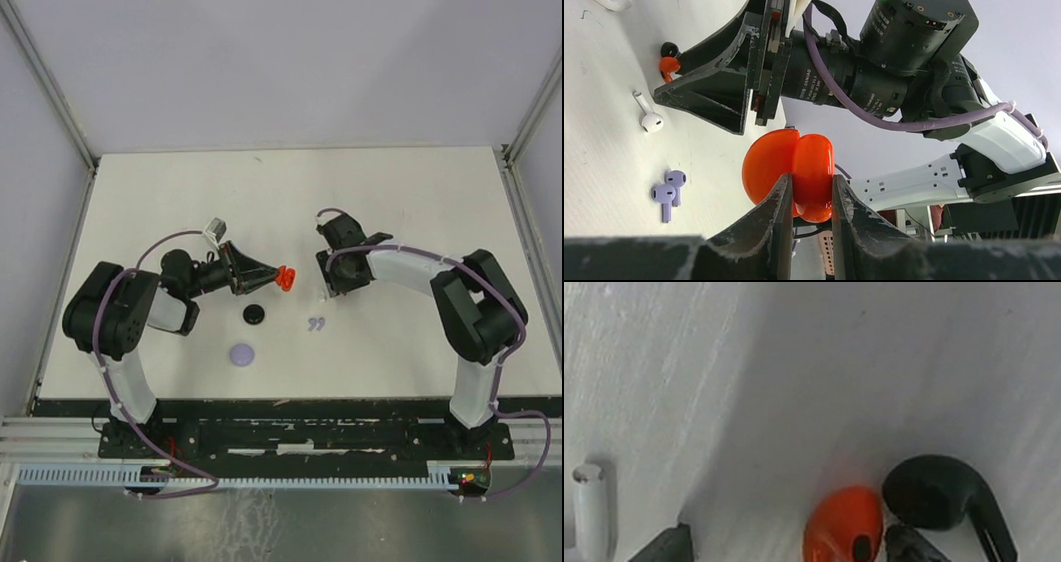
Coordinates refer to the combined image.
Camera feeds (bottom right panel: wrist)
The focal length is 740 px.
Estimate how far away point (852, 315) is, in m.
0.13
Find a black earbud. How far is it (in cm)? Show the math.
Position in the image: (946, 500)
Opposite edges: (889, 471), (1009, 530)
Apparent span = √((1009 − 889)² + (530 − 471)²) = 134 px
Physical span ≈ 2.7 cm
Distance from the camera = focal length × physical span / apparent span = 740 × 2.7 / 134 = 14.9 cm
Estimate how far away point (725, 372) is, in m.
0.14
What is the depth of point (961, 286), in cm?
12.8
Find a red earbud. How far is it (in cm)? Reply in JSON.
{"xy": [840, 546], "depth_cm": 14.2}
